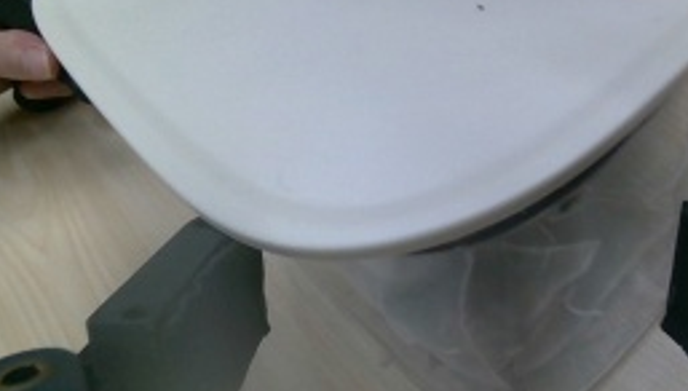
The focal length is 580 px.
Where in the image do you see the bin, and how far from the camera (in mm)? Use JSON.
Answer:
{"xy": [520, 322], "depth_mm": 117}

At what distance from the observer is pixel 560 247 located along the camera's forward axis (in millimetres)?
106

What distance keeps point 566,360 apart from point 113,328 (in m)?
0.11

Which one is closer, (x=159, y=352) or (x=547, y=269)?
(x=159, y=352)

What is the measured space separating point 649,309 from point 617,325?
0.02 m

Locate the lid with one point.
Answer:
(386,54)

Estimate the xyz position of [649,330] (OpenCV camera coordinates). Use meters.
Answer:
(0.095, 0.042, 0.171)

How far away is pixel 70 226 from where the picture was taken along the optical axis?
298 mm

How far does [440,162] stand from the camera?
9.2 centimetres

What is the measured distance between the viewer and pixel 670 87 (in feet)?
0.28

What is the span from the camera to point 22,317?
10.59 inches

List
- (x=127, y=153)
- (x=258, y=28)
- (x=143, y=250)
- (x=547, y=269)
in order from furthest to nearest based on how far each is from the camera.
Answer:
1. (x=127, y=153)
2. (x=143, y=250)
3. (x=258, y=28)
4. (x=547, y=269)

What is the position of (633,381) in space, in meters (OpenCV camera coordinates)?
(0.087, 0.056, 0.165)

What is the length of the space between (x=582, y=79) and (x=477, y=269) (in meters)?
0.04

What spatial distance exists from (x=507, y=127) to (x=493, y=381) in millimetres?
76

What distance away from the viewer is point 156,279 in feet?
0.25

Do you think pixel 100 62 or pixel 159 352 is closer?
pixel 159 352

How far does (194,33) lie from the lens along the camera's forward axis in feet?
0.45

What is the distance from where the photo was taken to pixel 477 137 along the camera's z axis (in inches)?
3.64
